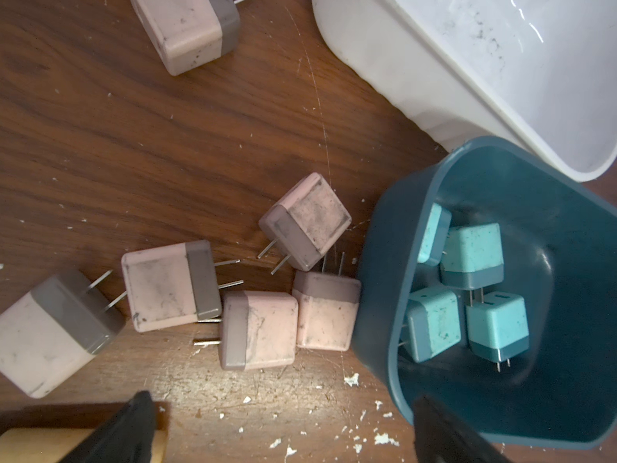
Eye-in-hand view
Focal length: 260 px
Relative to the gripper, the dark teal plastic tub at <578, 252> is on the right.
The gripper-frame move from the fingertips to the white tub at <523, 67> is 216 mm right, 112 mm up and 211 mm forward.
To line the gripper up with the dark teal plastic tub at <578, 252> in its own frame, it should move 257 mm right and 20 mm down.
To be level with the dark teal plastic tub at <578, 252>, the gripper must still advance 136 mm.
